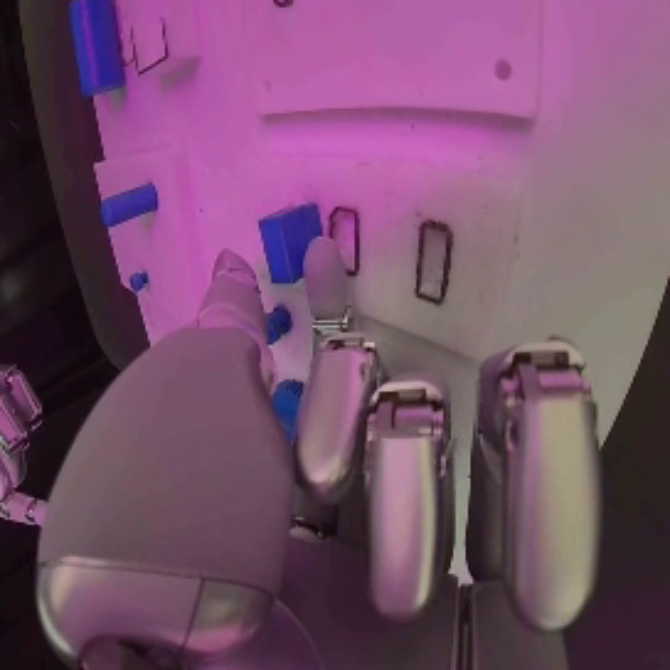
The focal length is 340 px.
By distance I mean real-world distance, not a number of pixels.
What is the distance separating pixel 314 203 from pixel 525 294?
0.280 feet

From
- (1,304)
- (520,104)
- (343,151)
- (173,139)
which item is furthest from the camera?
(1,304)

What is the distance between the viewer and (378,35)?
0.307ft

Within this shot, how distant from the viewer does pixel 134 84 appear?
0.176 m

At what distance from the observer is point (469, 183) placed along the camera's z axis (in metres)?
0.101

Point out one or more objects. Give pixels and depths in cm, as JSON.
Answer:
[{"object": "small blue block", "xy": [289, 240], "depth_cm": 12.4}, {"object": "short blue bar", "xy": [129, 205], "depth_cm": 17.5}, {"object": "task board", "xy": [520, 25], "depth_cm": 7.3}, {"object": "larger blue block", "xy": [97, 45], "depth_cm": 14.8}]

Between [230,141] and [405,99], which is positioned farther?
[230,141]

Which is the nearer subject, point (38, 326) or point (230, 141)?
point (230, 141)

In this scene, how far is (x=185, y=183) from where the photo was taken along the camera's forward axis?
0.588 ft

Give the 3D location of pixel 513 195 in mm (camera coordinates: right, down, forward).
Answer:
(57, -35, 96)

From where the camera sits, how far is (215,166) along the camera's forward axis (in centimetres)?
16.4

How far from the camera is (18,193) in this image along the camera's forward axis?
56.9 centimetres

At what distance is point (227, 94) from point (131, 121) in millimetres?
107

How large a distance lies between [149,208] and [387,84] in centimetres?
16.1

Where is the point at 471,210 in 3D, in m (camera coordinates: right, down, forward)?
(0.045, -0.032, 0.103)

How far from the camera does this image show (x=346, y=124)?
119 mm

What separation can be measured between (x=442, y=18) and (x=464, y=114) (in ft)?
0.082

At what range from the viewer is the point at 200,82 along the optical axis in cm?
14.7
